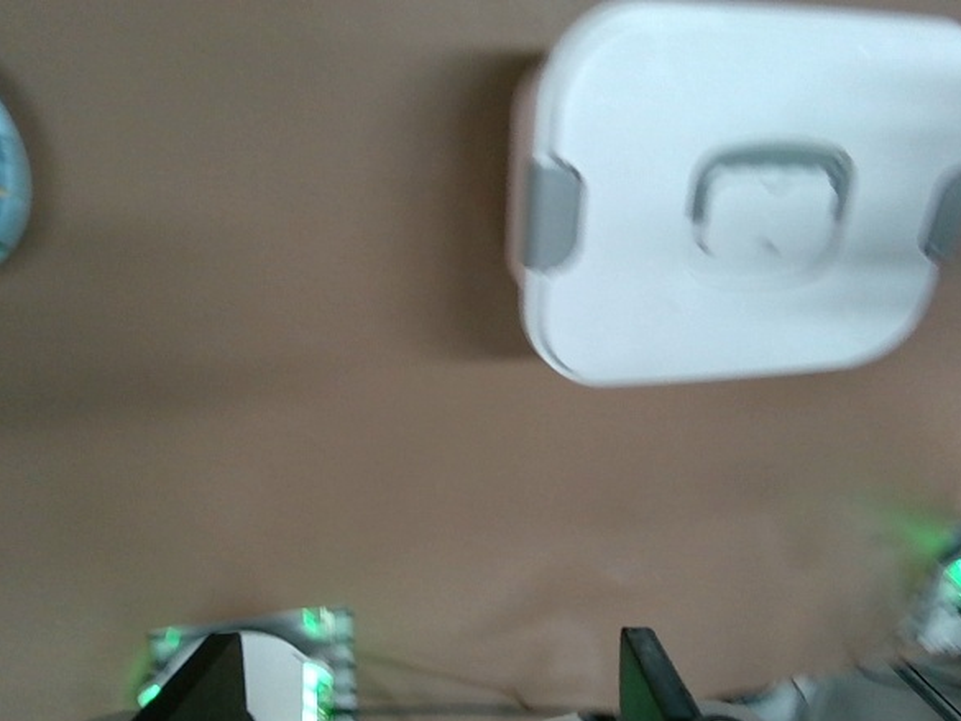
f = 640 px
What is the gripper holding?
The gripper doesn't appear to be holding anything.
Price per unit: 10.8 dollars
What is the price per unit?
The price is 10.8 dollars per unit.
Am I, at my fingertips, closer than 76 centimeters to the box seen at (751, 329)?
Yes
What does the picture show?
A blurry view of a brown surface with a white-lidded container that has grey clips, part of a light blue object at the left edge, and gripper parts with green lights along the bottom.
